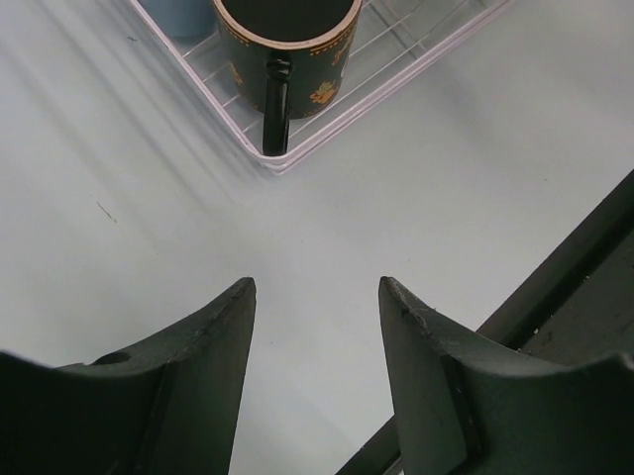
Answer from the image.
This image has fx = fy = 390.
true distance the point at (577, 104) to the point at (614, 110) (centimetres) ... 4.4
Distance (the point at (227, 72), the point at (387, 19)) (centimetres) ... 17.5
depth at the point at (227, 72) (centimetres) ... 37.1
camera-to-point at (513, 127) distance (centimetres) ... 39.9
